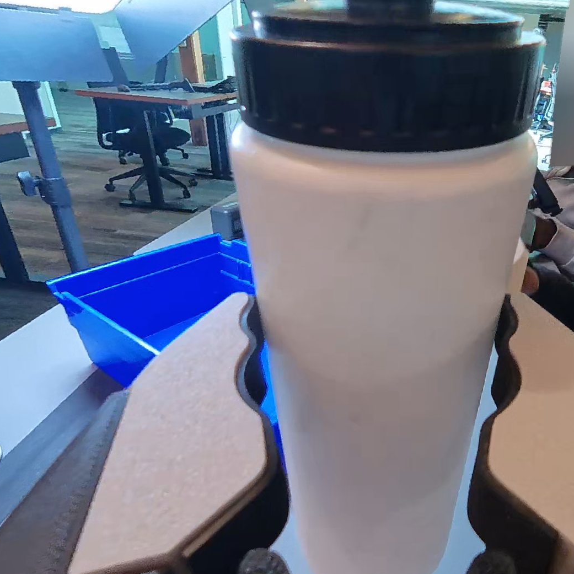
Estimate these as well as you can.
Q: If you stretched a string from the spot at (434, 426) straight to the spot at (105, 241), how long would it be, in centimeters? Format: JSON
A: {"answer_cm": 311.3}
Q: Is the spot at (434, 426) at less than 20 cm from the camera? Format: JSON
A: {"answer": true}
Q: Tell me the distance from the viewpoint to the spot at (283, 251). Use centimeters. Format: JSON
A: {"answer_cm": 9.7}
